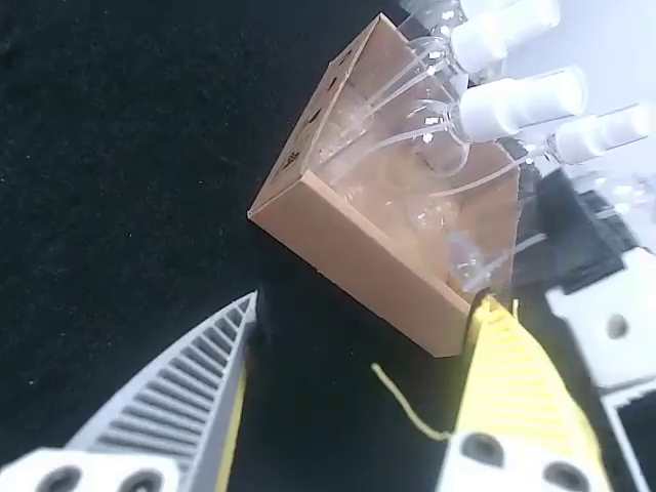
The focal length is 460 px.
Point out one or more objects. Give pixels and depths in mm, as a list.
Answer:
- box (354,251): 234 mm

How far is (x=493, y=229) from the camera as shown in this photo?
1.115ft

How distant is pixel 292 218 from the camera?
23.1cm

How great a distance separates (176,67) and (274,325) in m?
0.15

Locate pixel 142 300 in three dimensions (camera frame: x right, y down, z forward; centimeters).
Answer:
(-7.4, 2.6, 20.0)

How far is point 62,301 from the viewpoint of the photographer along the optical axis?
0.18m

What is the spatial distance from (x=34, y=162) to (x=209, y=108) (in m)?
0.10

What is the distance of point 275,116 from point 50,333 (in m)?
0.17

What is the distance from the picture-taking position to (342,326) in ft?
0.85

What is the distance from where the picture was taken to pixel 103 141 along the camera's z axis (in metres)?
0.21

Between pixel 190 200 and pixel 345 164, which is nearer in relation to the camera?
pixel 190 200

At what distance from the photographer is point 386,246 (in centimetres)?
22.5

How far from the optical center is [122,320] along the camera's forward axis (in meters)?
0.19

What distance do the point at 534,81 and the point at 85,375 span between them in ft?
0.67

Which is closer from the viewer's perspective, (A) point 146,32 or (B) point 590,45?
(A) point 146,32

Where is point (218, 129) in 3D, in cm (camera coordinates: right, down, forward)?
(-5.4, -6.1, 25.7)

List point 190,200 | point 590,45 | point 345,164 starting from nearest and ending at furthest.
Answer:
point 190,200 < point 345,164 < point 590,45

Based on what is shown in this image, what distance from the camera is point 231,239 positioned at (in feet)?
0.78
